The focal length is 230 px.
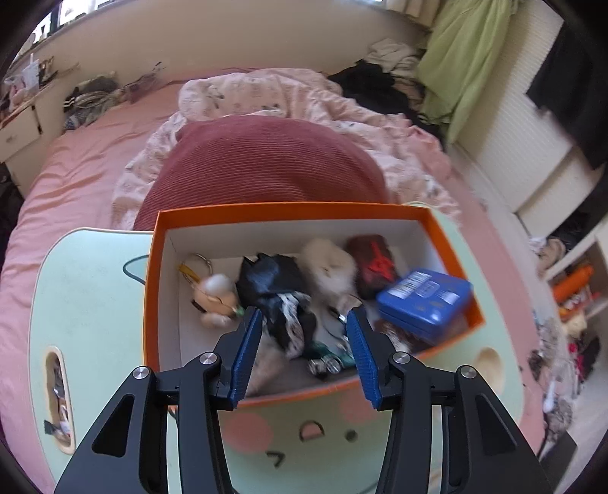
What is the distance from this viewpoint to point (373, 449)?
13.2cm

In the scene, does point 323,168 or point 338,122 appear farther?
point 338,122

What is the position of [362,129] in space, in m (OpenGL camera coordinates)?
(0.146, 0.308, -0.502)

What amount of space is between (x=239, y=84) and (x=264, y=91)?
2.45 inches

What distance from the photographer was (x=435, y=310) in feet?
0.467

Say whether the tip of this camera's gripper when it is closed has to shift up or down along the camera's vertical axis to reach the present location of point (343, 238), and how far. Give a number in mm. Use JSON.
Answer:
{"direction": "up", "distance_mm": 50}

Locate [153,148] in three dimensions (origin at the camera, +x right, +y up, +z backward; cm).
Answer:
(-33.8, 24.4, -41.3)

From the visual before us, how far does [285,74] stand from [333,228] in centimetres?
64.3

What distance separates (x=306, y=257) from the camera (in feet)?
0.617

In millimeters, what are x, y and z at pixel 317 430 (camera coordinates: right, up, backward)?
(10, -128, -138)

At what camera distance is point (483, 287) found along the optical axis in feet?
0.810

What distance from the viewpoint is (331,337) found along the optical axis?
0.170 meters

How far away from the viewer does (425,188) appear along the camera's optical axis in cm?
44.4

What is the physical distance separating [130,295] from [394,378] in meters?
0.203

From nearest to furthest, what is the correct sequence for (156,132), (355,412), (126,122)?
(355,412) < (156,132) < (126,122)

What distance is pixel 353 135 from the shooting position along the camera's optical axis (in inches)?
19.60

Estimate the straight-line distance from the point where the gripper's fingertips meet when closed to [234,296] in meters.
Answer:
0.056

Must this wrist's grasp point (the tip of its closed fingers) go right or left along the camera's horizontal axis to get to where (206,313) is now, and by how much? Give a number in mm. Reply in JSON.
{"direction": "left", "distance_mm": 68}

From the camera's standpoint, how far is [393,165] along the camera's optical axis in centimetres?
44.2

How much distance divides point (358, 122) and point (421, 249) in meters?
0.451

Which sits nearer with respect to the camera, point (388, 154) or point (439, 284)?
point (439, 284)

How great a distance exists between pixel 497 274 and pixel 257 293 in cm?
78.8

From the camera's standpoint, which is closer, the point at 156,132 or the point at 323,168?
the point at 323,168

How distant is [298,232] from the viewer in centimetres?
18.7

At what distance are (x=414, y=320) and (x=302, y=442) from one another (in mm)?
120

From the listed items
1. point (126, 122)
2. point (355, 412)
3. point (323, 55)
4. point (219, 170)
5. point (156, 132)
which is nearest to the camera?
point (355, 412)

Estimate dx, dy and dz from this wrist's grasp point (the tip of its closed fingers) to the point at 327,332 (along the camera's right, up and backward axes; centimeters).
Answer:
(1.9, -2.3, -4.1)
